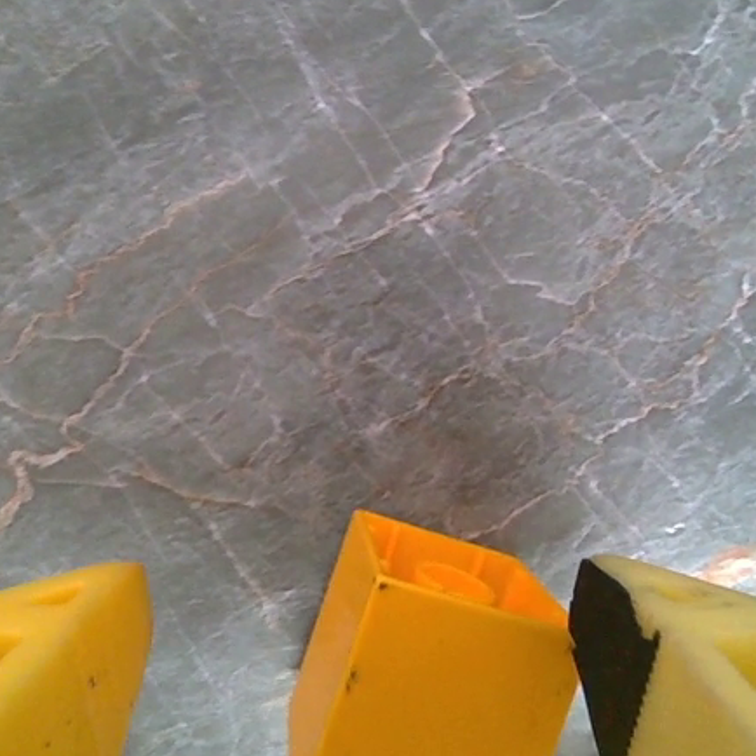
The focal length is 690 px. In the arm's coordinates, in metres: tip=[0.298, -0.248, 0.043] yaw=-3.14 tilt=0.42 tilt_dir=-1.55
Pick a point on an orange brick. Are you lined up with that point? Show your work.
Orange brick: pixel (431, 654)
Where the gripper would land: (352, 591)
Offset right in the image ≈ 0.010 m
Offset up in the image ≈ -0.007 m
Image right, in the arm's axes = (cos(yaw), sin(yaw)) = (cos(-3.14), sin(-3.14)) = (-1.000, -0.002)
Image up, in the arm's axes = (-sin(yaw), cos(yaw)) = (0.002, -1.000)
Move = offset right · image right + offset up · image up = 0.010 · (-1.000, -0.002) + (-0.007) · (0.002, -1.000) = (-0.010, 0.007) m
Goal = tip + move = (0.298, -0.248) + (-0.010, 0.007) = (0.288, -0.241) m
Length of the move = √((-0.010)² + 0.007²) = 0.012 m
Lined up (within 0.02 m)? 0.012 < 0.02, so yes
